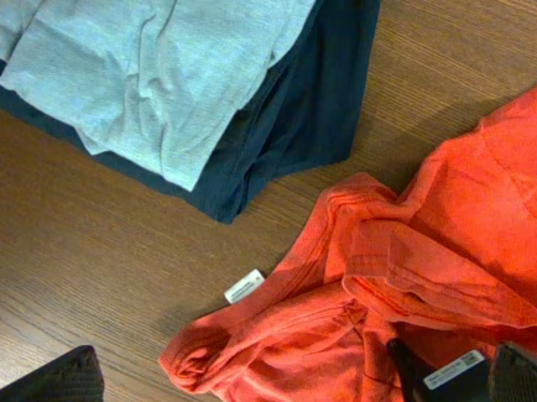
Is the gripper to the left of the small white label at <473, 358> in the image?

yes

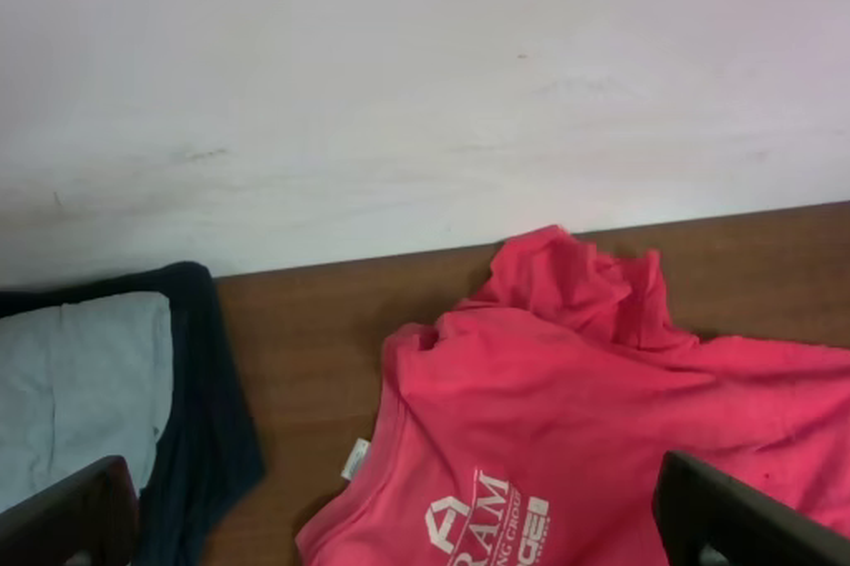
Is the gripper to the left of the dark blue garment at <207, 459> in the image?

no

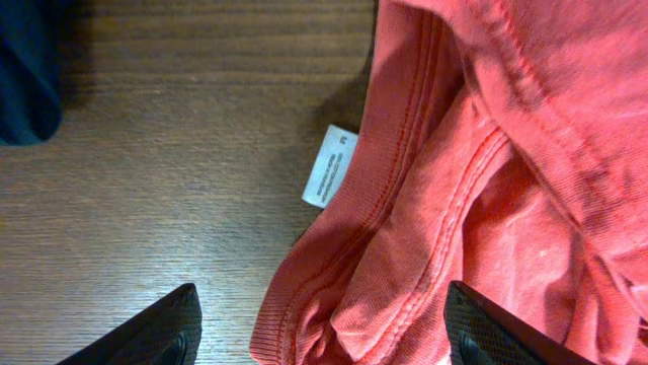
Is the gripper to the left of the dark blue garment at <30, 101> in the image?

no

